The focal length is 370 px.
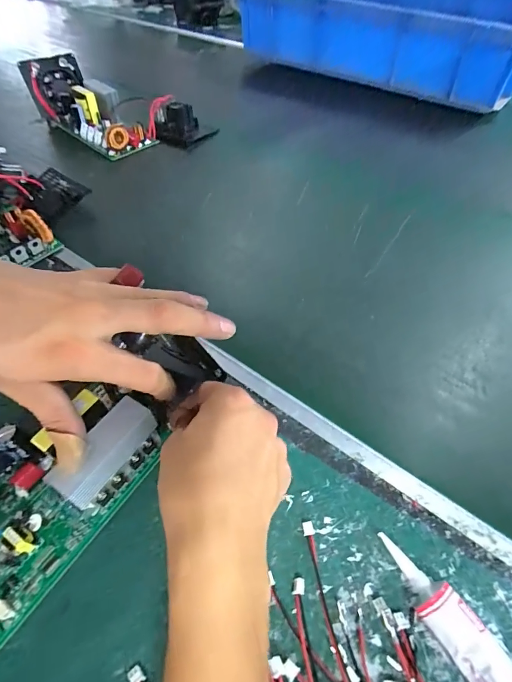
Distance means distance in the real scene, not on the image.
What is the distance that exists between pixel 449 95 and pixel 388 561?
2.555ft

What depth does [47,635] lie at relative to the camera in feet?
0.700

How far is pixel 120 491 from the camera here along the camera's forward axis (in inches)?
10.28

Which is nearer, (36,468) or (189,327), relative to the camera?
(189,327)

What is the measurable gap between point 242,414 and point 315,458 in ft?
0.323

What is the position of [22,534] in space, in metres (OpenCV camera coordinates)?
(-0.150, 0.126, 0.233)

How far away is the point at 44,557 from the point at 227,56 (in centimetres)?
125.7

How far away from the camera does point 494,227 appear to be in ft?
2.564

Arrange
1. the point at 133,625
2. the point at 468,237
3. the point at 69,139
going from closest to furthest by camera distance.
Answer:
the point at 133,625 < the point at 69,139 < the point at 468,237

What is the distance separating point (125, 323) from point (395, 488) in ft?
0.719

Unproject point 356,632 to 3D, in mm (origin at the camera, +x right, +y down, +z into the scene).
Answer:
(59, 173, 209)

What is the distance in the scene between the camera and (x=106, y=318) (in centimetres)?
21.0

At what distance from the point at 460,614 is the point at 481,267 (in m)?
0.764

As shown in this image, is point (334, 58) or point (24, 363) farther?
point (334, 58)

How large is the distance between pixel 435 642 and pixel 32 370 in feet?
0.895

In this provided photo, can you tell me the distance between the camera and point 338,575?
229mm

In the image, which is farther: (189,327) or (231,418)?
(189,327)

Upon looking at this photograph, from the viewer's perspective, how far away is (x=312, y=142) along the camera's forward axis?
0.805 metres

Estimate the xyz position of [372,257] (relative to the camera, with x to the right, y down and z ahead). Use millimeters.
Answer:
(262, -180, 843)

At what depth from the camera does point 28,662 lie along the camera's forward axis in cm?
20.6

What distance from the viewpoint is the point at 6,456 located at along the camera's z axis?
0.889 feet

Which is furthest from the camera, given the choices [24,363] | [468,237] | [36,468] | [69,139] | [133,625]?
[468,237]

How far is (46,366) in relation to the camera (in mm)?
196
